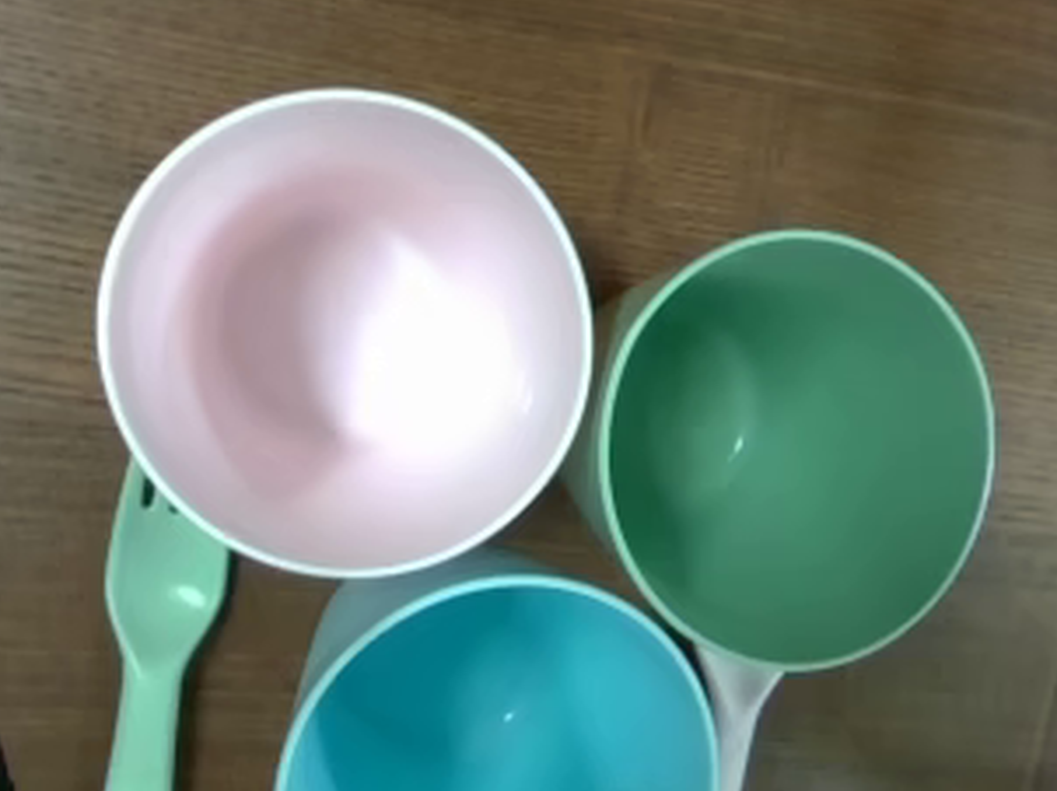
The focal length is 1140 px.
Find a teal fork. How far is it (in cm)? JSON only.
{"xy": [166, 558], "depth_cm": 24.8}
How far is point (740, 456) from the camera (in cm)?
27.8
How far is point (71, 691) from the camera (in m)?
0.249
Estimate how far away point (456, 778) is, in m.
0.261
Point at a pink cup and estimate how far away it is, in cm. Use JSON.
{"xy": [344, 302], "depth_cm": 25.5}
